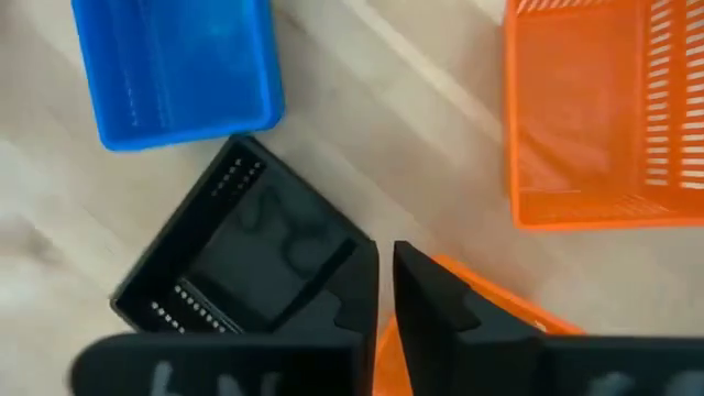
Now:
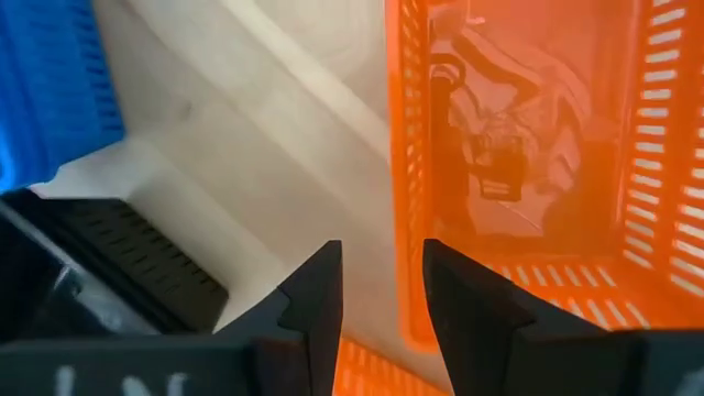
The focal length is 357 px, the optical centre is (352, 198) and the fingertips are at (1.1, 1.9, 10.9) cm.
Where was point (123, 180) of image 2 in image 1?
[280, 147]
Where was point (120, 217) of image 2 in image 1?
[280, 167]
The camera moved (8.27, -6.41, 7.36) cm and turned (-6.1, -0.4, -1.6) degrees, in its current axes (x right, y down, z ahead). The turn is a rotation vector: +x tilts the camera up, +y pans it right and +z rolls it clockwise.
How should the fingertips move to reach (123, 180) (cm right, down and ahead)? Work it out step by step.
Match in image 1: (280, 147)
Lens distortion: small
Corrected for the turn = (280, 147) rotated by (6.1, 0.4, 1.6) degrees = (283, 106)
Shift in x = 283 - 123 = 160 px
Pixels from centre = 283 - 352 = -69 px
Depth = (focal length · move right - pixels from centre · move ahead) / shift = (357 · 8.27 - (-69) · 7.36) / 160 = (2952.39 - (-507.84)) / 160 = 3460.23 / 160 = 21.6 cm
Right of the camera ≈ -14.0 cm
Down from the camera ≈ -1.0 cm
From the fingertips = (right, down, depth) - fingertips = (-14.0, -1.0, 21.6) - (1.1, 1.9, 10.9) = (-15.1, -2.9, 10.7) cm
If I closed now, would that point be between the fingertips? no
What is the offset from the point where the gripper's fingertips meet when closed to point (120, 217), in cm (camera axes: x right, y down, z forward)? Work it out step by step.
Match in image 1: (280, 167)
Lens distortion: small
Corrected for the turn = (280, 167) rotated by (6.1, 0.4, 1.6) degrees = (283, 126)
Shift in x = 283 - 120 = 163 px
Pixels from centre = 283 - 352 = -69 px
Depth = (focal length · move right - pixels from centre · move ahead) / shift = (357 · 8.27 - (-69) · 7.36) / 163 = (2952.39 - (-507.84)) / 163 = 3460.23 / 163 = 21.2 cm
Right of the camera = (x - centre x) · depth / focal length = (120 - 352) · 21.2 / 357 = -13.8 cm
Down from the camera = (y - centre y) · depth / focal length = (217 - 198) · 21.2 / 357 = 1.1 cm
From the fingertips = (right, down, depth) - fingertips = (-13.8, 1.1, 21.2) - (1.1, 1.9, 10.9) = (-14.9, -0.8, 10.3) cm
If I closed now, would that point be between the fingertips? no
